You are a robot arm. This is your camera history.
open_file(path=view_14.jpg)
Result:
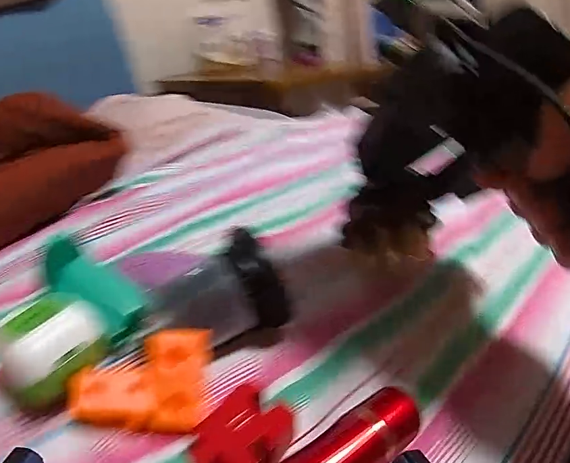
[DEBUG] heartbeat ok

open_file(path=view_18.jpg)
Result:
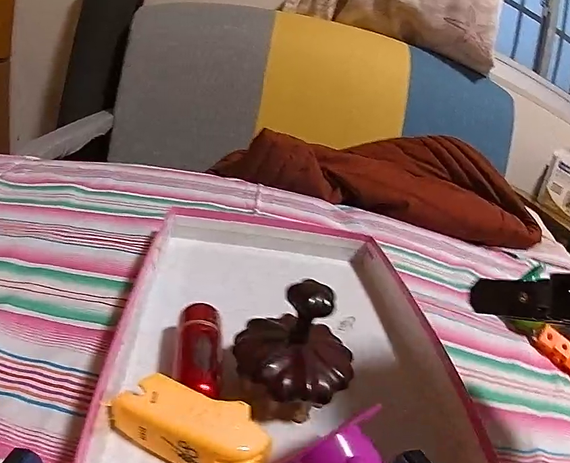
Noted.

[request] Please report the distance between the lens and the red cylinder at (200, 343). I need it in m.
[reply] About 0.20 m
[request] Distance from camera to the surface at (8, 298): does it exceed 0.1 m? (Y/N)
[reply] Y
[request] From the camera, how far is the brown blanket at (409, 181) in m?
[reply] About 0.61 m
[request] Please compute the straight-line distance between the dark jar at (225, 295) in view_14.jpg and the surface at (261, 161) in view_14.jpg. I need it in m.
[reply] About 0.28 m
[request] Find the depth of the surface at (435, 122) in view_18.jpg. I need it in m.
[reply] About 1.09 m
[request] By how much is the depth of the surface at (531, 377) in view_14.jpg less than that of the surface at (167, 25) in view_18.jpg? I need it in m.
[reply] 0.83 m
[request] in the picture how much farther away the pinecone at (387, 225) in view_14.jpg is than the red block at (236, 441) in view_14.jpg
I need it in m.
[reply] About 0.10 m
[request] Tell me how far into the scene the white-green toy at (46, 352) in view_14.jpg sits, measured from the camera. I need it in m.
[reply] About 0.15 m
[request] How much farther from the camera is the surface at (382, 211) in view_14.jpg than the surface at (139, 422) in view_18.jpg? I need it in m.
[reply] 0.09 m
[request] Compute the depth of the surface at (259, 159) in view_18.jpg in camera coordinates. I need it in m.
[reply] About 0.58 m
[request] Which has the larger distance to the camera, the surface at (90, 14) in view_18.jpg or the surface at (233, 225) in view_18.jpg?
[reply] The surface at (90, 14) in view_18.jpg
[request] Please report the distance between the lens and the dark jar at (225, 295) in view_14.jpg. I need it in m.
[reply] About 0.19 m
